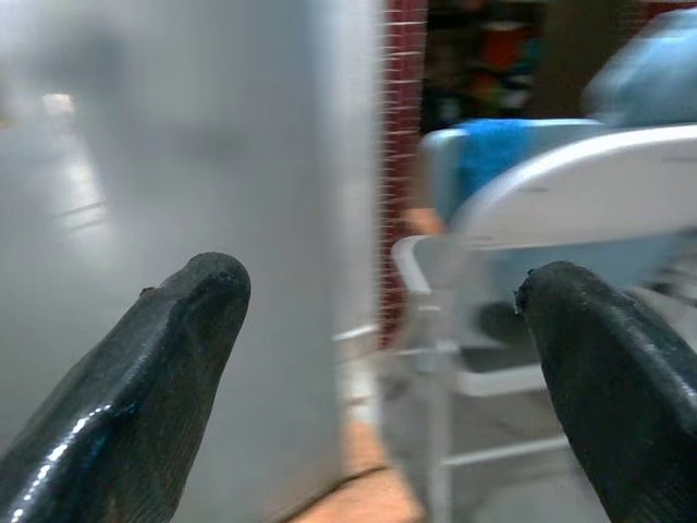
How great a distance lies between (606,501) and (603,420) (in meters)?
0.01

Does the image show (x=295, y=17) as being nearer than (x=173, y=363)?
No

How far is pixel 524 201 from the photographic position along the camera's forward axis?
18.55 inches

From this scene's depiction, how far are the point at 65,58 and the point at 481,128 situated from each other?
69.0 cm

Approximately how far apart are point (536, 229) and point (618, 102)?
154 mm

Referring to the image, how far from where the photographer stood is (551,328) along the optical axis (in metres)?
0.09

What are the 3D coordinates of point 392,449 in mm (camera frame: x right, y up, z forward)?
(96, -404, 922)

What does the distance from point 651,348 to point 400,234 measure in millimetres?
939

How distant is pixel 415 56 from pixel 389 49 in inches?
2.12

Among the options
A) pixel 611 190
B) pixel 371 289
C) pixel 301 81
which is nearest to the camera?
pixel 301 81

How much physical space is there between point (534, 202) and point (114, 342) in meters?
0.48

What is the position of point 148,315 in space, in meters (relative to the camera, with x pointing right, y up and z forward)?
(-0.031, -0.009, 0.069)

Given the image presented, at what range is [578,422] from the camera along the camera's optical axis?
0.261 ft

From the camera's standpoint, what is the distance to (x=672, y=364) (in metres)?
0.06

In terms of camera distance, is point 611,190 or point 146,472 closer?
point 146,472

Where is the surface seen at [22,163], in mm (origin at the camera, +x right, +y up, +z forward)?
(-212, 61, 286)

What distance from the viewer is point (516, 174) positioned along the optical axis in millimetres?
455

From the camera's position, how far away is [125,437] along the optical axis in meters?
0.06

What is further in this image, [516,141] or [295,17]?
[516,141]

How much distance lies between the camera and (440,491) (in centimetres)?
72.4

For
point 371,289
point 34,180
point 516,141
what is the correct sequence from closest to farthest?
point 34,180, point 516,141, point 371,289

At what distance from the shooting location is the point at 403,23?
32.30 inches

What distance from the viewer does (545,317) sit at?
3.59 inches
